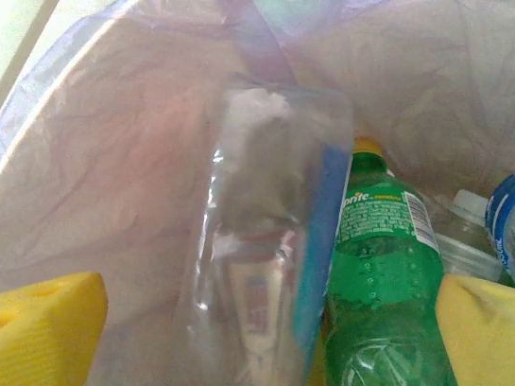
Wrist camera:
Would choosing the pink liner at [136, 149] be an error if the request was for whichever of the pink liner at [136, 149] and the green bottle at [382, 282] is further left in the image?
no
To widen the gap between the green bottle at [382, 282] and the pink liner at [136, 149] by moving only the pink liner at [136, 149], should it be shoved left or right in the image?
left
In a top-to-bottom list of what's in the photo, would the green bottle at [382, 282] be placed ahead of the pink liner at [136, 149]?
no
